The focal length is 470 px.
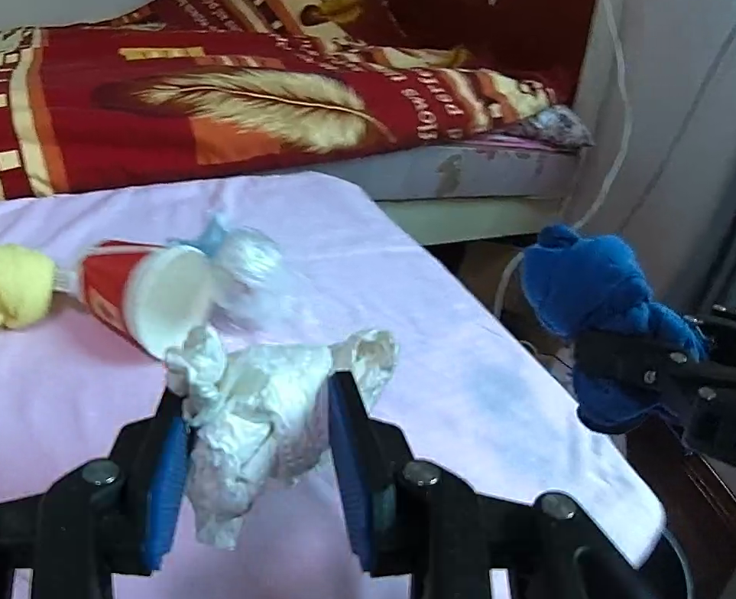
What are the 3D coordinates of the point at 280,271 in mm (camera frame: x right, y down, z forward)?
(-58, -18, 304)

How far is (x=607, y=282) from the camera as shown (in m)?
0.174

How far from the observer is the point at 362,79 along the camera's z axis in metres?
0.665

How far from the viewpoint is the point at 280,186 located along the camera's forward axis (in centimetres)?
52.6

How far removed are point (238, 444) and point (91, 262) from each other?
0.231 metres

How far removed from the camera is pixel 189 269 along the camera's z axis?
27.4 cm

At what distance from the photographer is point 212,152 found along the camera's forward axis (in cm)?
50.8

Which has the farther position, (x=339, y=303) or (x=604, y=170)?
(x=604, y=170)

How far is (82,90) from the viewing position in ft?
1.487

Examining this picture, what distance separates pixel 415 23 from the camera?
4.321 ft

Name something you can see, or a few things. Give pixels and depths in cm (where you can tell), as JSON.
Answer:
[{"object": "crumpled white paper wad", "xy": [265, 418], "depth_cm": 10.8}, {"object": "clear plastic wad", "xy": [254, 272]}, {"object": "tipped red paper cup", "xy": [150, 291], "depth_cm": 25.1}]

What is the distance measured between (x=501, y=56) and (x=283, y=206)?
3.014ft

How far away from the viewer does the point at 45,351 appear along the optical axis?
25.3 centimetres

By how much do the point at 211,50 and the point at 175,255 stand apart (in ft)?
2.292

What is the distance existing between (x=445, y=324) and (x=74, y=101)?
47.9 centimetres

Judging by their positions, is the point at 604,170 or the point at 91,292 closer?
the point at 91,292

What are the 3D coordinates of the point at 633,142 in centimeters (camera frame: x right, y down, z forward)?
(63.3, -33.2, 90.9)

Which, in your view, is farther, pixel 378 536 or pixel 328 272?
pixel 328 272
